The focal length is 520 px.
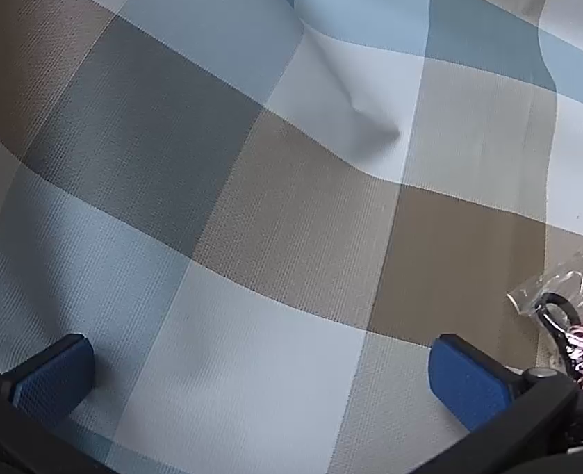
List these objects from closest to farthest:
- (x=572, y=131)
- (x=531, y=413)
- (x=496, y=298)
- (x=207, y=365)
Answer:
(x=531, y=413)
(x=207, y=365)
(x=496, y=298)
(x=572, y=131)

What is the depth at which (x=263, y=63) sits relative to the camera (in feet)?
0.59

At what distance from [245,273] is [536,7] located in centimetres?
20.6

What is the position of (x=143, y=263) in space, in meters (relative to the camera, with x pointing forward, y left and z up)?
(0.143, 0.042, -0.008)

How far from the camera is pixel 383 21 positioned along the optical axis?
215 mm

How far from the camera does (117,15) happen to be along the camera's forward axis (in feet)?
0.51

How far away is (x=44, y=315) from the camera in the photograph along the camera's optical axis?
13.1 cm

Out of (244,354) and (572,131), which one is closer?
(244,354)

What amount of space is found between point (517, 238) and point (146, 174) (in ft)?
0.44

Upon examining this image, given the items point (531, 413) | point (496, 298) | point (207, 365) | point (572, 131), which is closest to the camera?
point (531, 413)

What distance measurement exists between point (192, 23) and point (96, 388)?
12.4 centimetres

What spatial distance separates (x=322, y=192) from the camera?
182 mm

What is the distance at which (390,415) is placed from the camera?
15.2cm

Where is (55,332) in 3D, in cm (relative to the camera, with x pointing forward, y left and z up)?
(13.2, 6.5, -2.7)

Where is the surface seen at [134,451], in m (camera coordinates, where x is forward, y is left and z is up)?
(0.130, 0.043, -0.060)

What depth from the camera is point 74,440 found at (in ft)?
0.42

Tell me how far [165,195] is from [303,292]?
0.05 m

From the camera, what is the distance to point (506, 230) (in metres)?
0.18

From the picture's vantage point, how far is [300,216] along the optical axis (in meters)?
0.17

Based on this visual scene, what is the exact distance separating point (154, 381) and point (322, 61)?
0.13 meters

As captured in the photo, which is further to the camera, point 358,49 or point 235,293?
point 358,49

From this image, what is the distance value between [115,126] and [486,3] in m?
0.19

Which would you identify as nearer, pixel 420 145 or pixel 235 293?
pixel 235 293
